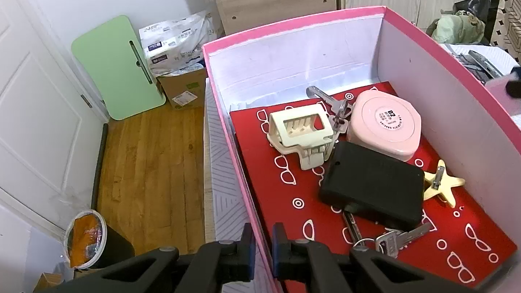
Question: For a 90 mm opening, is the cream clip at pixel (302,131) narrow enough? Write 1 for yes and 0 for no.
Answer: 1

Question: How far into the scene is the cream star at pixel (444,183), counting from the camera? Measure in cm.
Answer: roughly 21.9 cm

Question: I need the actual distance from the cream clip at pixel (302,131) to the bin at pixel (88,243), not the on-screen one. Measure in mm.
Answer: roughly 904 mm

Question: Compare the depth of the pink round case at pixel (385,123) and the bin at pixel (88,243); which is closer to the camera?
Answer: the pink round case

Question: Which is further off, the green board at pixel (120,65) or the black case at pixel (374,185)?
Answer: the green board

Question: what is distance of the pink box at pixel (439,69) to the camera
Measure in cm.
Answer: roughly 20.8 cm

